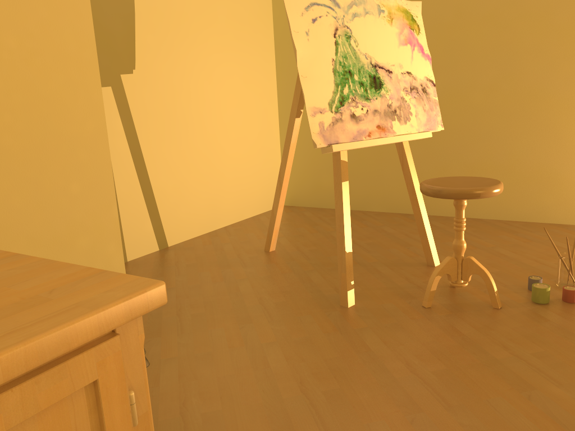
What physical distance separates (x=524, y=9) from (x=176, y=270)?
286 centimetres

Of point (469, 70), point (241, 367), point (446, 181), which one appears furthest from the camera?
point (469, 70)

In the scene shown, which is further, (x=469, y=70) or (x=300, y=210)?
(x=300, y=210)

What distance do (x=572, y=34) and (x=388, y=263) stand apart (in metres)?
1.97

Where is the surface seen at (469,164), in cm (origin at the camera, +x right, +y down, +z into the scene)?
(137, -38, 376)

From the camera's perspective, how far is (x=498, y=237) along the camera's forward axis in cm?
328

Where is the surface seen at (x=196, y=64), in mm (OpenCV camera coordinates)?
(-660, -1091, 3603)

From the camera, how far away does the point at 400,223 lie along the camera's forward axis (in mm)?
3798

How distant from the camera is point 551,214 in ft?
11.6

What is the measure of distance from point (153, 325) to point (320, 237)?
1.58 m

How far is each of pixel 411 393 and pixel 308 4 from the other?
1632 millimetres

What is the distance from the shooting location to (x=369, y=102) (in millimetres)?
2382

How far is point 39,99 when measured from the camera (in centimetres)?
117

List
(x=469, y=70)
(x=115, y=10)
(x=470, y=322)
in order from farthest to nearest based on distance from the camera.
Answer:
1. (x=469, y=70)
2. (x=115, y=10)
3. (x=470, y=322)

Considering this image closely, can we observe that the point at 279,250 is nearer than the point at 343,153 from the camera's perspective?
No

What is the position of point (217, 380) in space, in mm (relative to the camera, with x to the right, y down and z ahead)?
(-243, 572, 1728)

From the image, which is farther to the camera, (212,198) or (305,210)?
(305,210)

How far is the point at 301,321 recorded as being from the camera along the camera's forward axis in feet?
7.08

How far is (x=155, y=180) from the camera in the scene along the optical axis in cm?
335

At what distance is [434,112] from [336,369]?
1.63 m

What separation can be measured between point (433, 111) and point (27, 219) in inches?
86.4

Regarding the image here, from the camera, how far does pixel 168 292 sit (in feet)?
8.56

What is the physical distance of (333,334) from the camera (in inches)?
79.7
